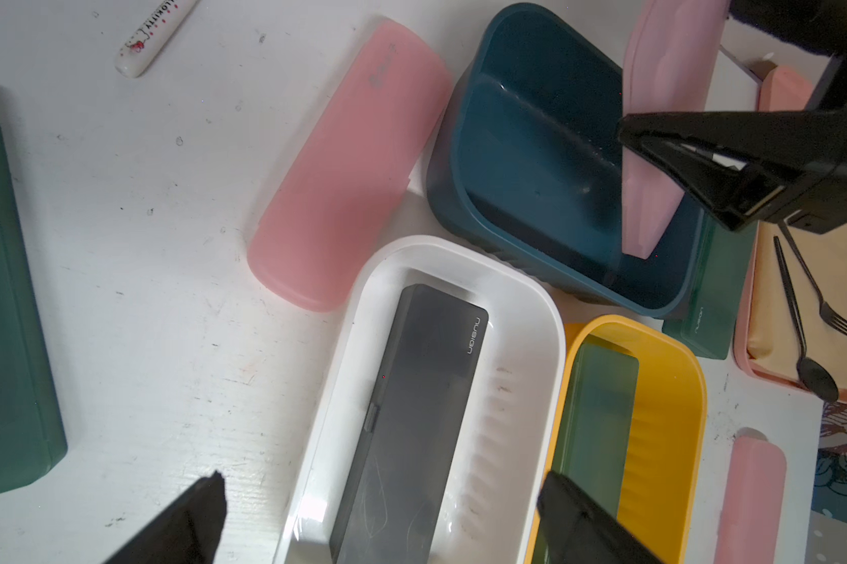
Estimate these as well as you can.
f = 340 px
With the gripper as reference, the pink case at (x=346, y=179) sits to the left.
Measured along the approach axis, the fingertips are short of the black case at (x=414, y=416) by 12 centimetres.
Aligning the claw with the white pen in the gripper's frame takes 15 centimetres left and 12 centimetres up.
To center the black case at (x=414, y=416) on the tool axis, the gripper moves 2 centimetres right and 10 centimetres down.
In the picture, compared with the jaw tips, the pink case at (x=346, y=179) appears higher.
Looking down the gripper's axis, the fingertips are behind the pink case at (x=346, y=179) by 19 centimetres.
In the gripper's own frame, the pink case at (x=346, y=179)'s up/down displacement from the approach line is 5 centimetres up.
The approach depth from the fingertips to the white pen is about 19 centimetres.
